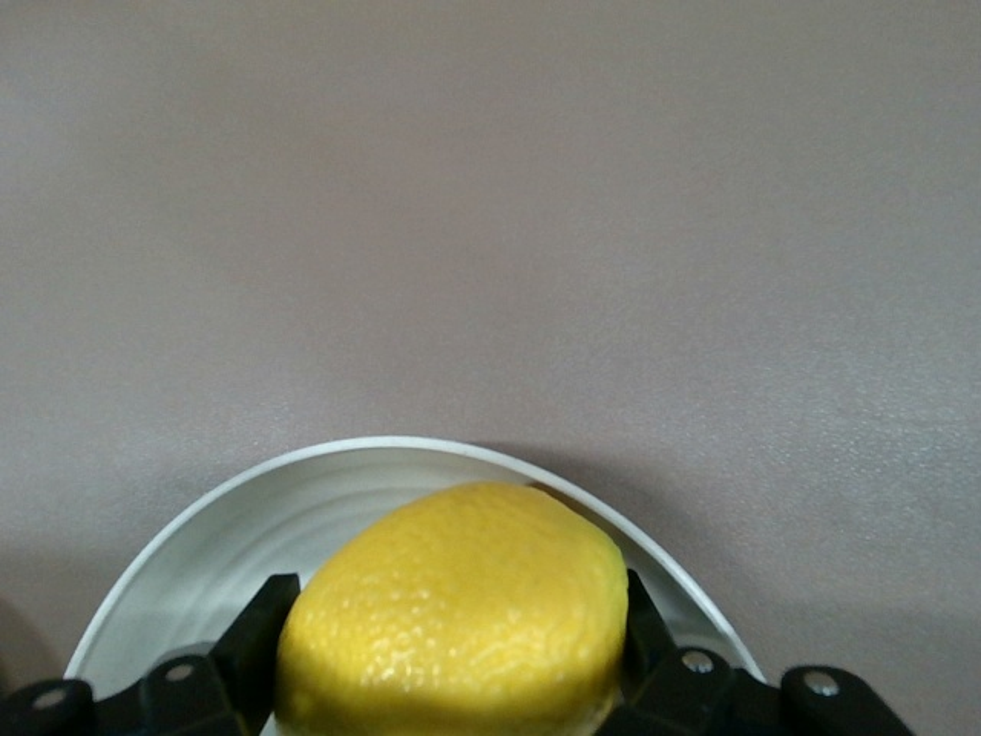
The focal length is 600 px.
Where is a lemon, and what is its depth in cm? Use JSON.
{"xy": [471, 614], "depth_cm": 11.1}
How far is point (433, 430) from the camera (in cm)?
18.0
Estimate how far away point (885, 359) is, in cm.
15.8
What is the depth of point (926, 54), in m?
0.170
